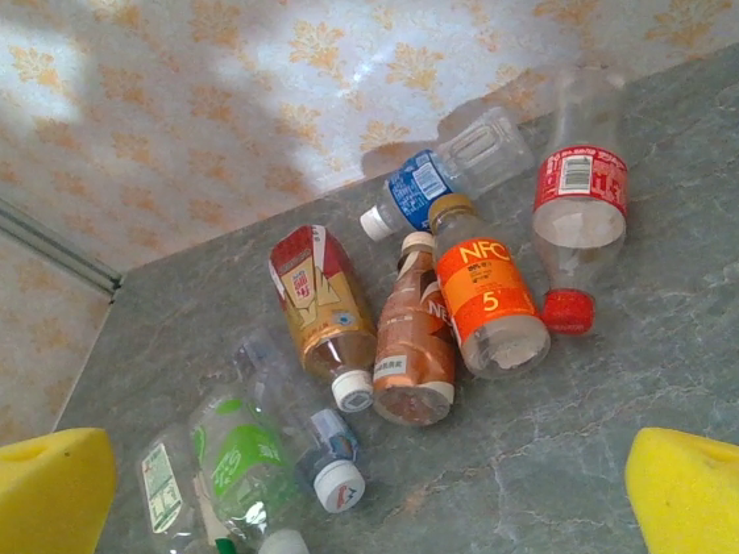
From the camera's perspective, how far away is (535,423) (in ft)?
1.11

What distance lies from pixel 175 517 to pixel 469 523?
21.7 cm

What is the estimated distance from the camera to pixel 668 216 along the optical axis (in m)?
0.36

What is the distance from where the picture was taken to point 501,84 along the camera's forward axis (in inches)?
18.75

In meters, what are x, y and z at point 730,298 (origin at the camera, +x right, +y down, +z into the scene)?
(0.221, 0.013, 0.313)

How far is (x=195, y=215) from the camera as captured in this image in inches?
27.68

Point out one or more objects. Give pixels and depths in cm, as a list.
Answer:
- orange-labelled bottle (485,292): 34.1 cm

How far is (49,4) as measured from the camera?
1.536 ft

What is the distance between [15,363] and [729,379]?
839 mm

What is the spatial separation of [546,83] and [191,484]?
46.0 cm

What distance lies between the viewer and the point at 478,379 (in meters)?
0.38

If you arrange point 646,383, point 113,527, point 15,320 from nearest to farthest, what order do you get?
point 646,383
point 113,527
point 15,320

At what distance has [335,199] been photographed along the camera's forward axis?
0.60 m

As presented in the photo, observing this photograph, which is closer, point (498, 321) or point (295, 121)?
point (498, 321)

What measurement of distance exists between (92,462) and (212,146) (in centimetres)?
55.2

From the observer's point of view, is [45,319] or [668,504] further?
[45,319]

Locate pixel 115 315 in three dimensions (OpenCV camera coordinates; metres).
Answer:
(-0.375, 0.056, 0.759)

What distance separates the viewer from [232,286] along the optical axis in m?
0.62
